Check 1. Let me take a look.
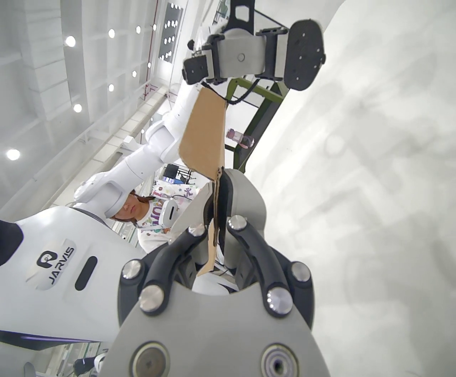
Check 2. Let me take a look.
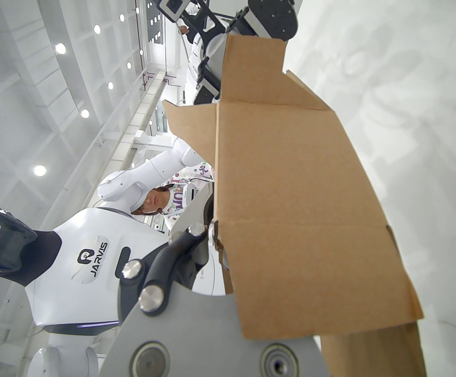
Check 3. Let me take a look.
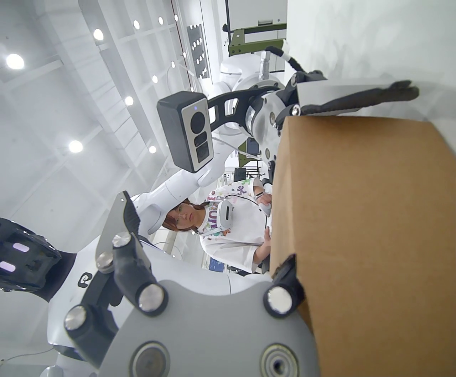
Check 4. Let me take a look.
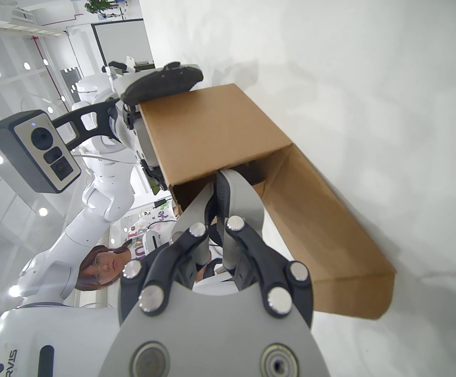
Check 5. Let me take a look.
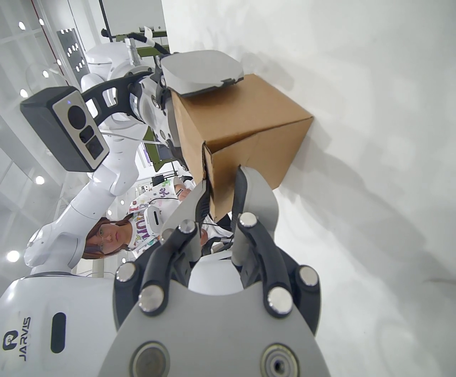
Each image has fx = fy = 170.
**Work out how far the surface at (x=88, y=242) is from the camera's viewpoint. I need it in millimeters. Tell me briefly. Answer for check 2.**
Estimated at 369 millimetres.

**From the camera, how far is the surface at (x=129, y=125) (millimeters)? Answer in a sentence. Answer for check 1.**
It's about 6231 millimetres away.

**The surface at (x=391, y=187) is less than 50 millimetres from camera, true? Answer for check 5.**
No.

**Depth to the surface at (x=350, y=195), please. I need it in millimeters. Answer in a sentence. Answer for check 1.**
It's roughly 260 millimetres from the lens.

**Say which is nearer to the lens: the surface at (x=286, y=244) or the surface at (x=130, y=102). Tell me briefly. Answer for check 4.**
The surface at (x=130, y=102), I think.

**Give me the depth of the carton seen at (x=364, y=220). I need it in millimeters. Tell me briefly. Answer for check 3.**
Maybe 60 millimetres.

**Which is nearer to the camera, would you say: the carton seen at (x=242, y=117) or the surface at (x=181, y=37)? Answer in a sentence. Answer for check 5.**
The carton seen at (x=242, y=117) is closer to the camera.

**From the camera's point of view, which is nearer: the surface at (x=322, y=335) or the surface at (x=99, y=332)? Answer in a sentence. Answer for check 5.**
The surface at (x=322, y=335) is nearer.

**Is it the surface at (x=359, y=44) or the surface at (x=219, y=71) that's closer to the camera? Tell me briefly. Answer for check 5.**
The surface at (x=359, y=44), it seems.

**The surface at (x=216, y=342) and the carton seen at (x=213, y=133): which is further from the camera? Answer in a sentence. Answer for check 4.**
The farther one is the carton seen at (x=213, y=133).

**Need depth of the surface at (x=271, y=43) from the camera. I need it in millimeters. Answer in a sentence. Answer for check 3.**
It's roughly 604 millimetres from the lens.

